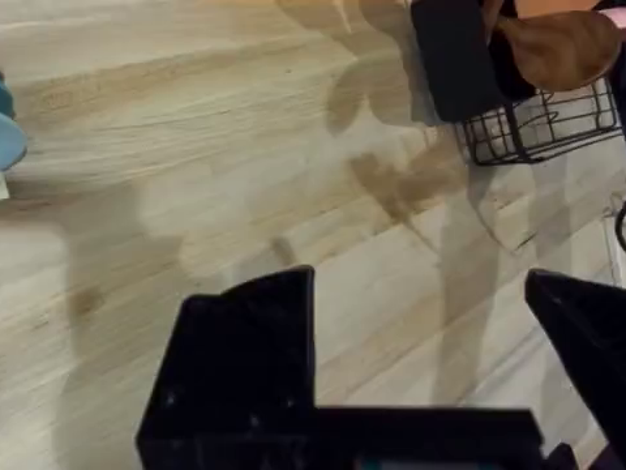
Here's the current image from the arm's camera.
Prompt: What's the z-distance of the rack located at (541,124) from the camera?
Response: 27.5 in.

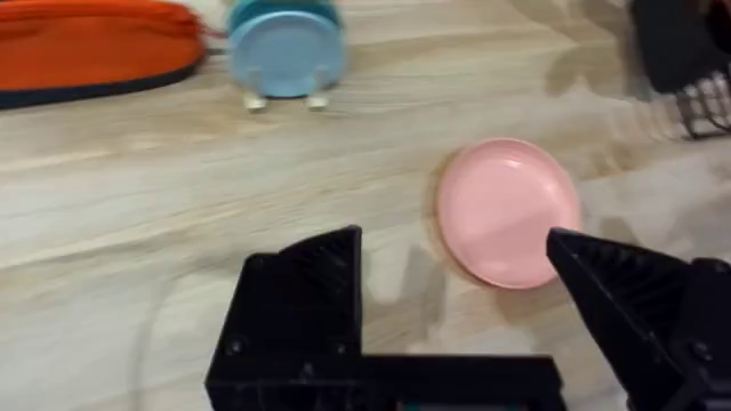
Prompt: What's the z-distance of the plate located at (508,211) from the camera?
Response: 19.5 in.

